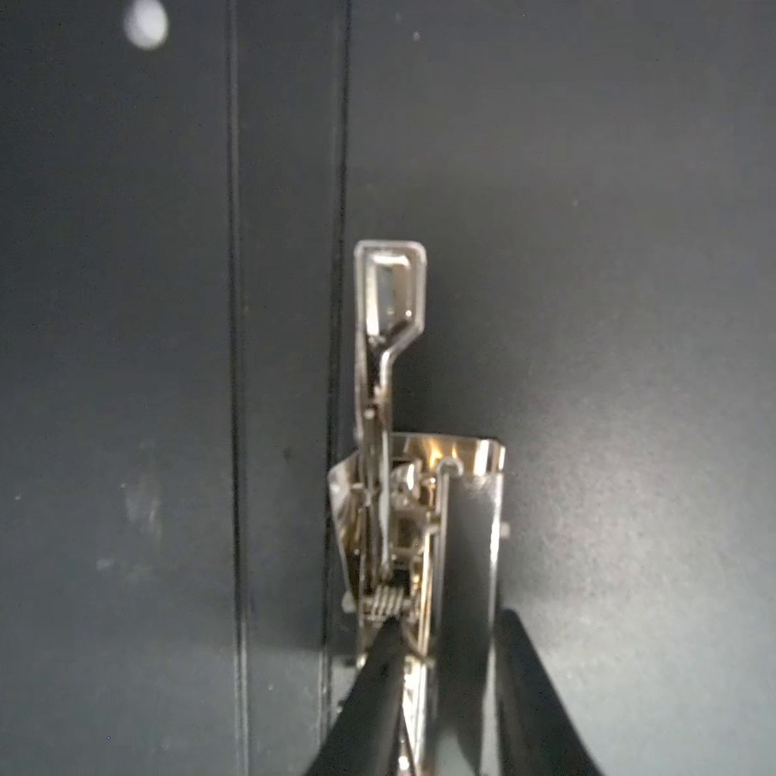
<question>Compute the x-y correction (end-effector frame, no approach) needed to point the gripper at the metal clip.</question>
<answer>0.5 cm left; 2.2 cm up</answer>
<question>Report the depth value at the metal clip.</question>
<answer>8.8 cm</answer>
